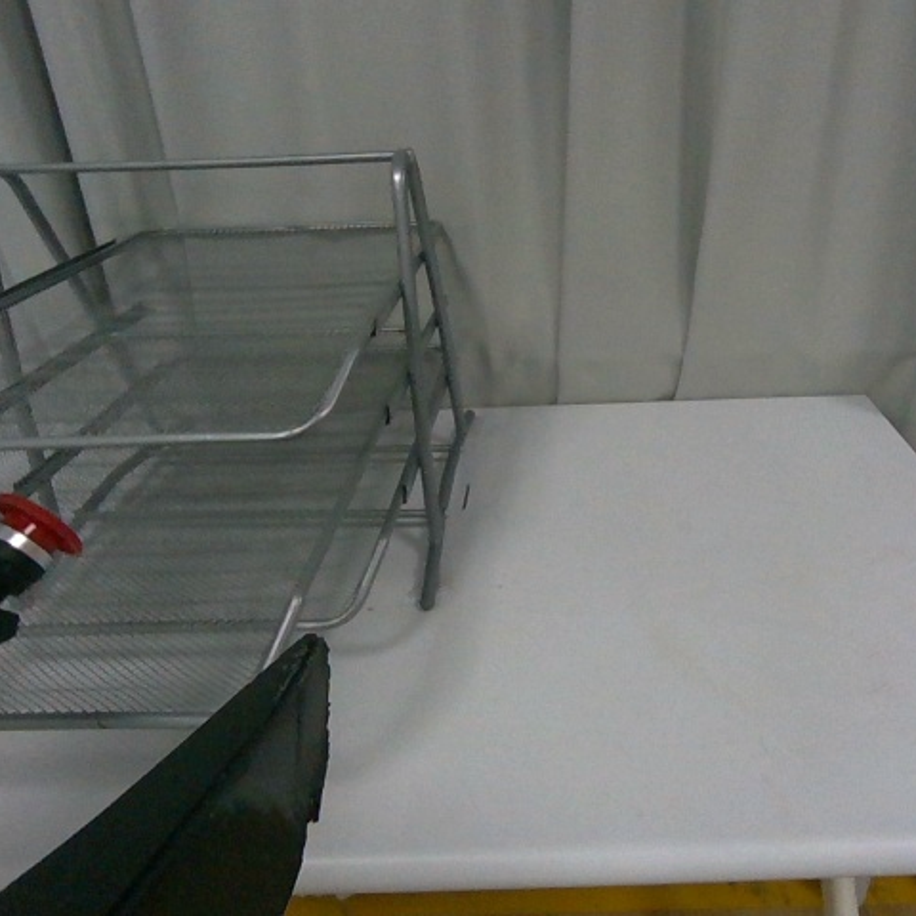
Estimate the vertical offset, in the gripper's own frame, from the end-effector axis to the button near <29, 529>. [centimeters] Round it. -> Down 13 centimeters.
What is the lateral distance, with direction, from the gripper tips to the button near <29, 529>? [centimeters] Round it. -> Left 25 centimeters.
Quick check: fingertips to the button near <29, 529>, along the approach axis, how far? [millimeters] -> 210 millimeters.
